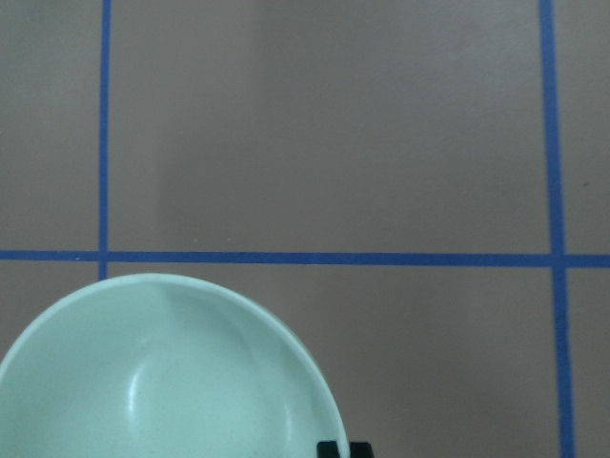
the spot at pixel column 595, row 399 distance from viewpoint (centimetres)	31
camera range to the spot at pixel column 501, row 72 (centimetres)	34
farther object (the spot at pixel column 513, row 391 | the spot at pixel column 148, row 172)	spot at pixel column 148, row 172
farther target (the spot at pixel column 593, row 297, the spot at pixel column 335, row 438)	spot at pixel column 593, row 297
